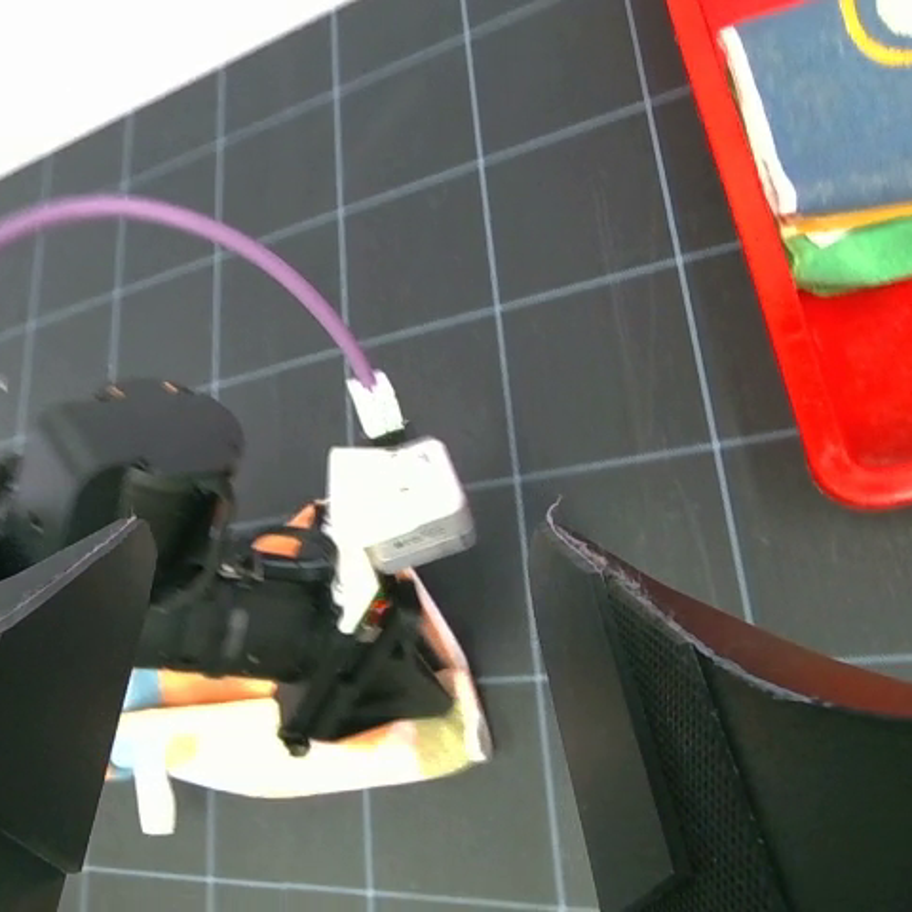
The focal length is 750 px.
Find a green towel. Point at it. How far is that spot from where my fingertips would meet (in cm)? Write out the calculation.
Where the fingertips would meet: pixel (336, 545), depth ≈ 14.9 cm
Green towel: pixel (893, 251), depth ≈ 33.8 cm
Forward = object depth − fingertip depth = 33.8 − 14.9 = 18.9 cm
Right of the fingertips ≈ 25.2 cm
Down from the fingertips ≈ -11.1 cm
Total distance = √(forward² + right² + down²) = √(18.9² + 25.2² + (-11.1)²) = 33.4 cm
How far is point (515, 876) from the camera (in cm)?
37.0
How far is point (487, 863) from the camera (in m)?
0.378
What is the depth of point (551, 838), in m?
0.367
